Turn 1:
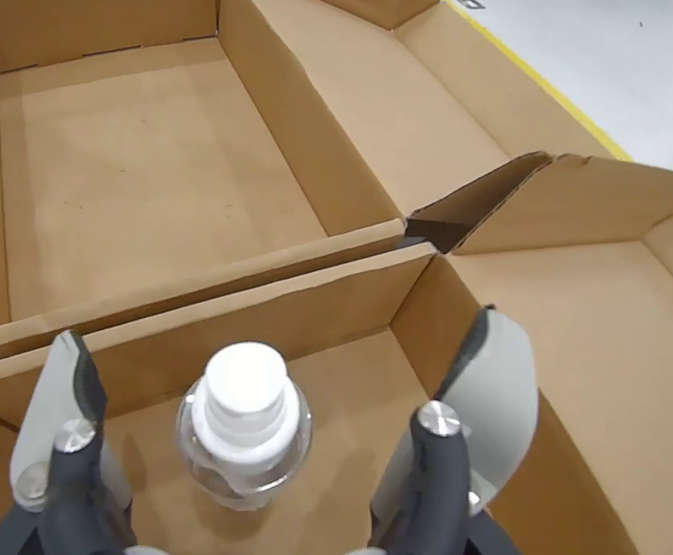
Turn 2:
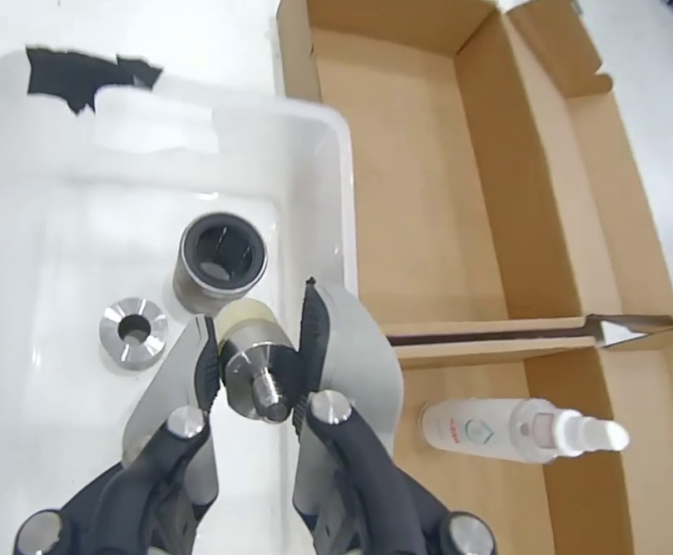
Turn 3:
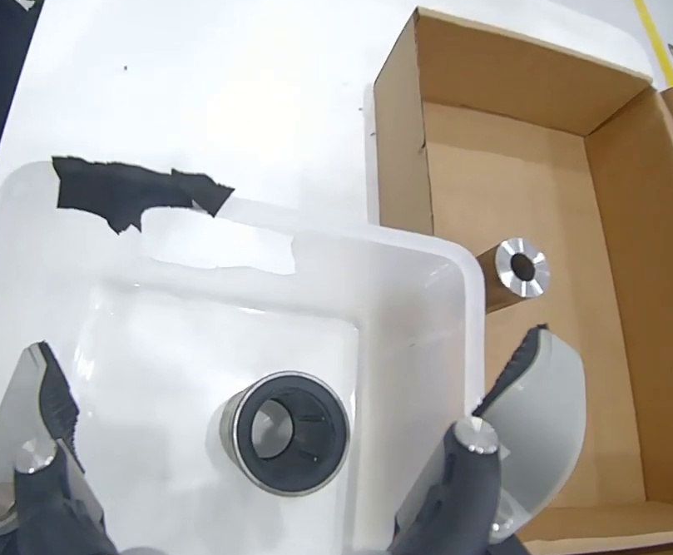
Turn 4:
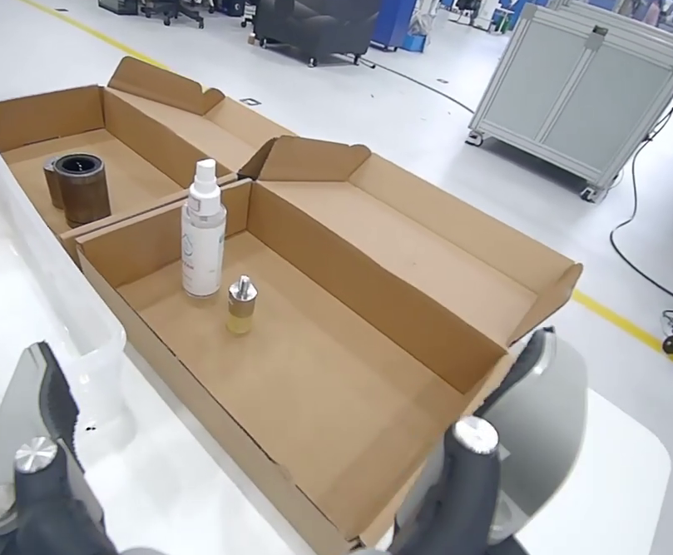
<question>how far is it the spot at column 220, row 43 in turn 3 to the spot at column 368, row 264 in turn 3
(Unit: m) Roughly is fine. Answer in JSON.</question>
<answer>{"result_m": 0.23}</answer>
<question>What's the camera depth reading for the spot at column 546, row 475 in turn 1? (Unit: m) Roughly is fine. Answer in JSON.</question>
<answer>{"result_m": 0.16}</answer>
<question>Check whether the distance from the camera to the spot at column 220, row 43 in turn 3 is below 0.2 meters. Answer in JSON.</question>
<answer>{"result": false}</answer>
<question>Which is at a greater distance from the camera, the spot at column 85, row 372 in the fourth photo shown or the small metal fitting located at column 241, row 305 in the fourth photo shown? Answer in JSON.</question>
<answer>{"result": "small metal fitting located at column 241, row 305 in the fourth photo shown"}</answer>
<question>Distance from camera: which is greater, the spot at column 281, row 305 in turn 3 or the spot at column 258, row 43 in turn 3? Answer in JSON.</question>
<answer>{"result": "spot at column 258, row 43 in turn 3"}</answer>
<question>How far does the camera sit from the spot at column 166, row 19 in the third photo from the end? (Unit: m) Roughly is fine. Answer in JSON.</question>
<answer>{"result_m": 0.34}</answer>
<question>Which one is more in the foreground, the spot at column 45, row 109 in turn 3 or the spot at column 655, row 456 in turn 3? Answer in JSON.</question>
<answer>{"result": "spot at column 45, row 109 in turn 3"}</answer>
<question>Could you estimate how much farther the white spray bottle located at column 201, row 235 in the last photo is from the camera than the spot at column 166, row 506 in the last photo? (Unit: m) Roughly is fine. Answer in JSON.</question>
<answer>{"result_m": 0.10}</answer>
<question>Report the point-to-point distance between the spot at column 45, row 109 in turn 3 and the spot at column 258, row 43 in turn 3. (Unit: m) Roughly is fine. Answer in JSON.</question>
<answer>{"result_m": 0.16}</answer>
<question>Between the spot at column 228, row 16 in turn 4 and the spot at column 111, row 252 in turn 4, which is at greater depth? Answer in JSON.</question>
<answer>{"result": "spot at column 228, row 16 in turn 4"}</answer>
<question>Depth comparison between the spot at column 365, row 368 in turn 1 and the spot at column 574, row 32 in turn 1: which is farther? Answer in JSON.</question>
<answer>{"result": "spot at column 574, row 32 in turn 1"}</answer>
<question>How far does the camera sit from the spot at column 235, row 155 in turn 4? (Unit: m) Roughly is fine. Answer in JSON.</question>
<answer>{"result_m": 0.57}</answer>
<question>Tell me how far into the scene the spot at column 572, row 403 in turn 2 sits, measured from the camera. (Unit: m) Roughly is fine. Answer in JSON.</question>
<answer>{"result_m": 0.35}</answer>
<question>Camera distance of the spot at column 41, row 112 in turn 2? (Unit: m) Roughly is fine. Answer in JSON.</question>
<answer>{"result_m": 0.21}</answer>
